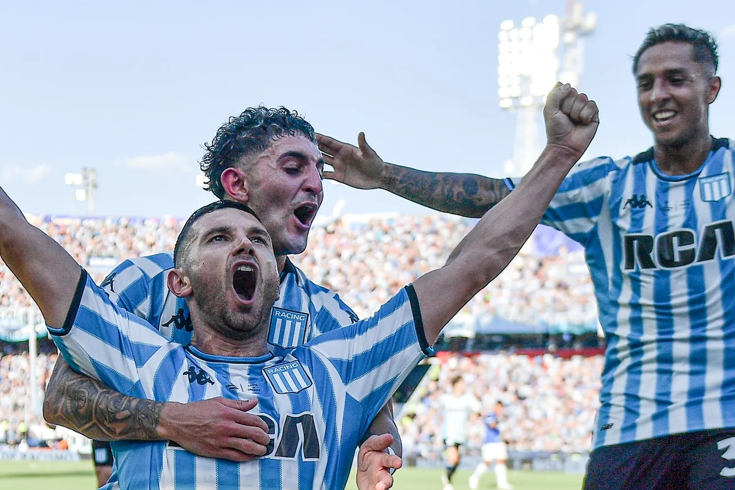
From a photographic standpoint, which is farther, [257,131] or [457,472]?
[457,472]

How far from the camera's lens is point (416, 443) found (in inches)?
1500

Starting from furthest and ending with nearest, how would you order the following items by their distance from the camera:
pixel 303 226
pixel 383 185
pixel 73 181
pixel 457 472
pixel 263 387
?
pixel 73 181 → pixel 457 472 → pixel 383 185 → pixel 303 226 → pixel 263 387

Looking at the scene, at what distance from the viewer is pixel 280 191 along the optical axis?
4285 millimetres

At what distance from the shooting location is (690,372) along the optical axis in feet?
15.5

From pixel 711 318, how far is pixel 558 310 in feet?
112

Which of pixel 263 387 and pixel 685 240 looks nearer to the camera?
pixel 263 387

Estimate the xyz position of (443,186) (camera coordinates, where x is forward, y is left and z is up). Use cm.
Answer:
(519, -33, 25)

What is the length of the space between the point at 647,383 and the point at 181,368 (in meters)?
2.26

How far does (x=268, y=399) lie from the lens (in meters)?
3.16

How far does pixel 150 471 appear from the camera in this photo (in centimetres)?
314

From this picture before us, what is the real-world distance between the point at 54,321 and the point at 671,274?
8.89 feet

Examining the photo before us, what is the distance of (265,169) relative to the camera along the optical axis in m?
4.30

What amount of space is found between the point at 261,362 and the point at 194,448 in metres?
0.37

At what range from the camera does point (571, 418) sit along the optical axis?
3657 cm

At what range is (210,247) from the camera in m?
3.29

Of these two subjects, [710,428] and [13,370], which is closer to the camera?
[710,428]

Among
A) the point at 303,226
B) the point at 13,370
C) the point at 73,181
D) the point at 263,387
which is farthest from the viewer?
the point at 73,181

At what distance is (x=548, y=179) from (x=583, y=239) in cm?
181

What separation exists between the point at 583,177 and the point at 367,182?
3.17 feet

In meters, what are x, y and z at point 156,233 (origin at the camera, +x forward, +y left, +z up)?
(50.23, 8.78, 0.49)

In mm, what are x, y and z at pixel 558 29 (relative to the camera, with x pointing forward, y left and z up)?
(58906, -9443, 10648)

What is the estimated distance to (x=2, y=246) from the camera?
2.99 metres
